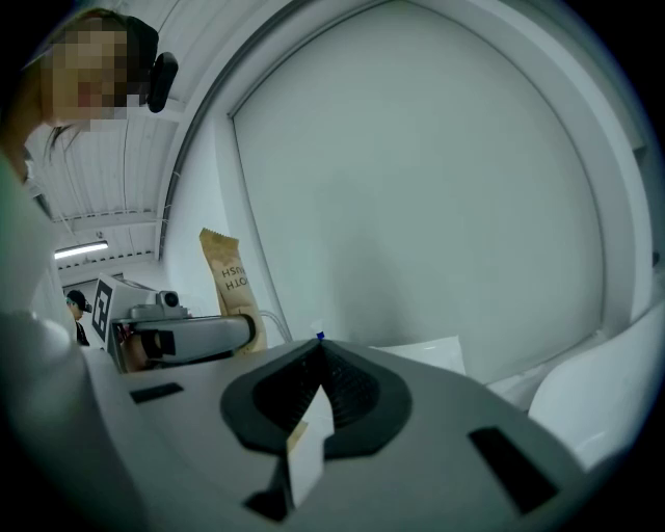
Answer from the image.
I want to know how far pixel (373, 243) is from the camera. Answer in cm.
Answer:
About 52.4 centimetres.
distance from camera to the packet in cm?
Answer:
It's about 11.3 centimetres away.
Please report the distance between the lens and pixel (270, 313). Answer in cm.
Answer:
That's 48.6 centimetres.
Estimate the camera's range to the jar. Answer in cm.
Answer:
This photo doesn't show any jar.
